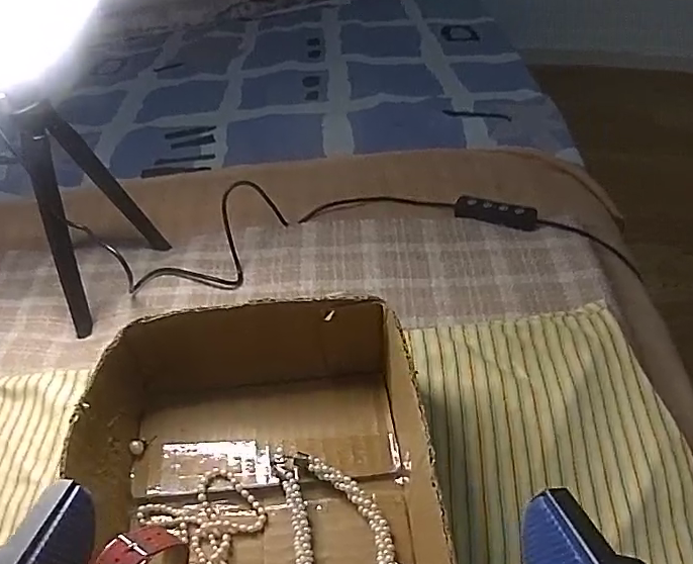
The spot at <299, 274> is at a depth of 19 in.
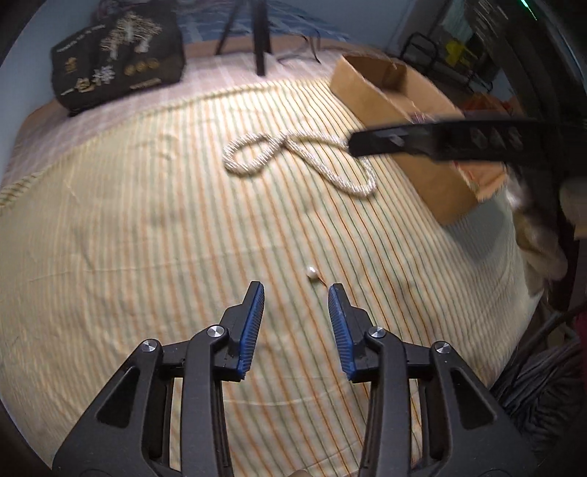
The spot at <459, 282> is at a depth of 8 in.
